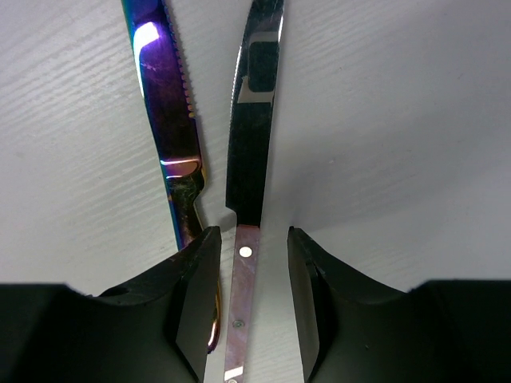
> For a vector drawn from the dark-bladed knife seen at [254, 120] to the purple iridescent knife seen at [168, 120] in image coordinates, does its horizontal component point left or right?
left
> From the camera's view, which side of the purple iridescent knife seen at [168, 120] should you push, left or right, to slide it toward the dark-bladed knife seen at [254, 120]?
left
